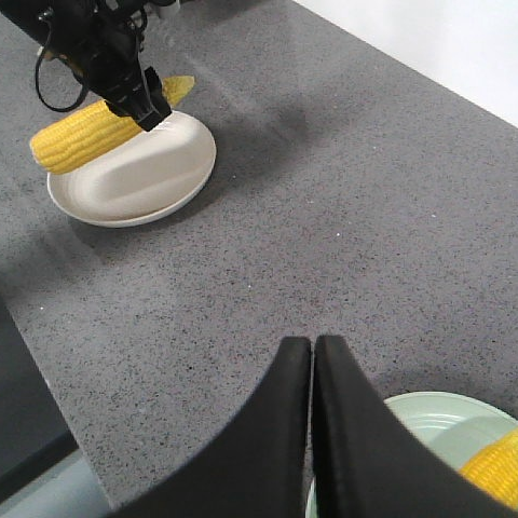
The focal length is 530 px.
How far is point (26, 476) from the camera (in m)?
0.445
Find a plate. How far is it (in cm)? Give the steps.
Pixel: (149, 177)
Opposite edges: (69, 214), (213, 142)
Size in the image = √((213 − 69)² + (214 − 142)²) = 161 px
Actual size ≈ 17.7 cm
Depth = focal length × actual size / size in the image = 530 × 17.7 / 161 = 58.3 cm
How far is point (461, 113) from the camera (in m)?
0.680
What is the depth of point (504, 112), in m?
0.659
